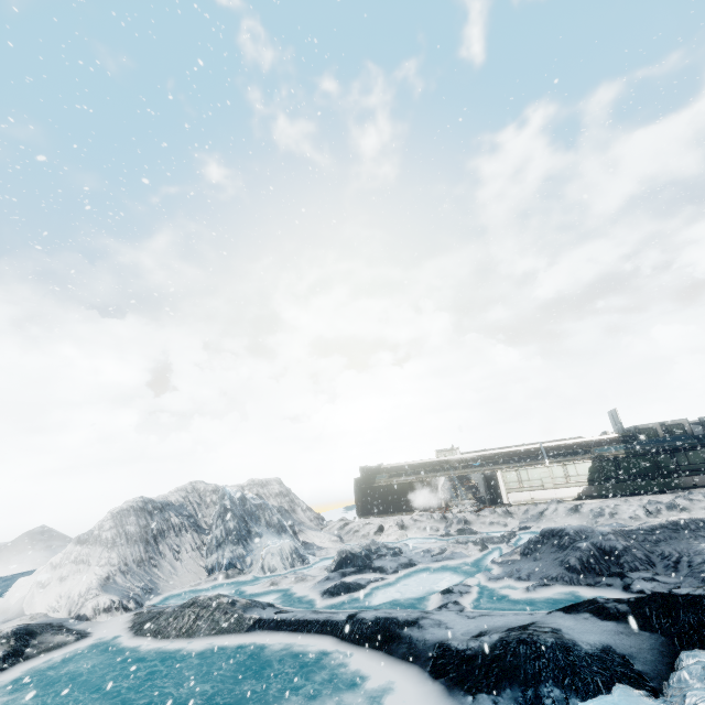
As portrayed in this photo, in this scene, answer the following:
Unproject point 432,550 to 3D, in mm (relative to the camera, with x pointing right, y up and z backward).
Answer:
(4641, -11490, -20484)

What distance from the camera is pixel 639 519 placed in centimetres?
2161

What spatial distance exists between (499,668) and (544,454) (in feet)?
86.5

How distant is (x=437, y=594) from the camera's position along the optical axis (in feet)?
45.6

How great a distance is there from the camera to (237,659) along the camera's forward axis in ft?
36.3

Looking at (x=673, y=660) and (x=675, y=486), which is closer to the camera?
(x=673, y=660)

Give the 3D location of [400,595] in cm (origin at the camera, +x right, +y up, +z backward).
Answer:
(207, -1049, -1523)

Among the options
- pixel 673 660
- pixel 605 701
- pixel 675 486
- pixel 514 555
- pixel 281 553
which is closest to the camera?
pixel 605 701

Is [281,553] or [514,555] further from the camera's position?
[281,553]

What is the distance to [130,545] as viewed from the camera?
68.7 ft

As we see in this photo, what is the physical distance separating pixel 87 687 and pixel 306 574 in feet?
34.8

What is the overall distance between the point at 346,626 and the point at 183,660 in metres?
5.43

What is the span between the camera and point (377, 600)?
1488 centimetres

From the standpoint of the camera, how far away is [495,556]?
63.3ft

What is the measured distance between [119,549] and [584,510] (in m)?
29.8

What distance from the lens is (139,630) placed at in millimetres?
13641

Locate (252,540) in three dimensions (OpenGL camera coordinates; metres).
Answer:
(-6.96, -13.12, -24.62)

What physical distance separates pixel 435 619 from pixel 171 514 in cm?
2134

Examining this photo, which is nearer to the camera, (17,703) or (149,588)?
(17,703)

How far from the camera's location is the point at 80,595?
17125mm

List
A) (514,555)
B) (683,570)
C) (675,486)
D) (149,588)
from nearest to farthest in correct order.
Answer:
1. (683,570)
2. (514,555)
3. (149,588)
4. (675,486)

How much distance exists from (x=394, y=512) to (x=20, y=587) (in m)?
27.0

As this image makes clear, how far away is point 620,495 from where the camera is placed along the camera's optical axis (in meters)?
27.0
